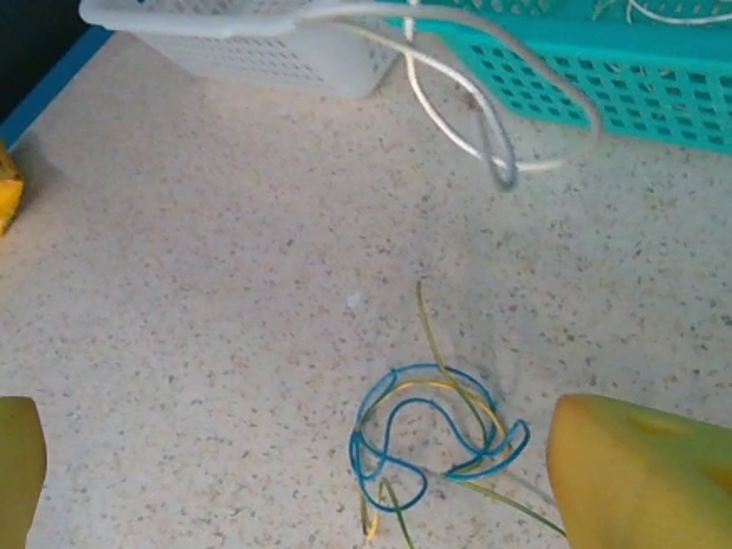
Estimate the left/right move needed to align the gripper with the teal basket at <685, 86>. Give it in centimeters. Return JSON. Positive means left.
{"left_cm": -15.3}
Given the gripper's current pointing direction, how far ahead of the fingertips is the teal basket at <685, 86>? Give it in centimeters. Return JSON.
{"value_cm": 17.6}
